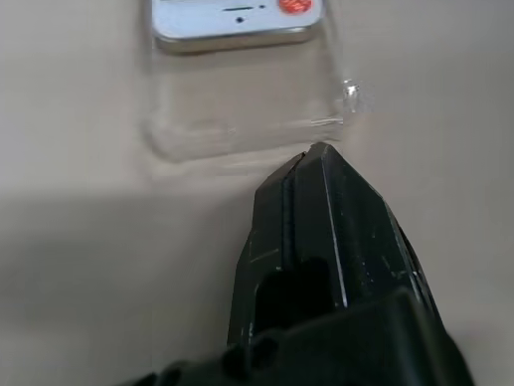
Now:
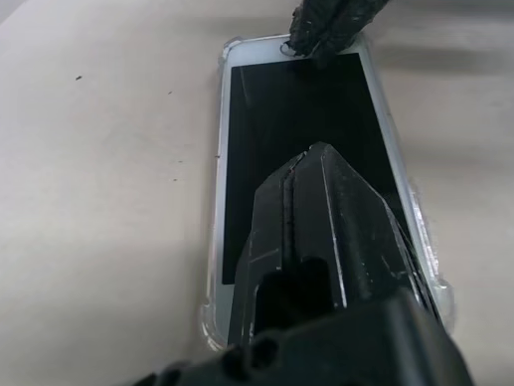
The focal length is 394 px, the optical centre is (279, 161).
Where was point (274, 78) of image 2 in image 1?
out of view
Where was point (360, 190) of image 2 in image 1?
on the gripper
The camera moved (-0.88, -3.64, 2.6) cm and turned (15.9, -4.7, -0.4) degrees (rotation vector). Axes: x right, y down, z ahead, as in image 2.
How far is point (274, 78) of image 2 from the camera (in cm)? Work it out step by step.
Same point in image 1: out of view, so can't triangulate
Depth ~ 14.7 cm
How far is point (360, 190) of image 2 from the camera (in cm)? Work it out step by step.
Same point in image 1: it moves with the camera, so can't triangulate
Depth ~ 7.3 cm
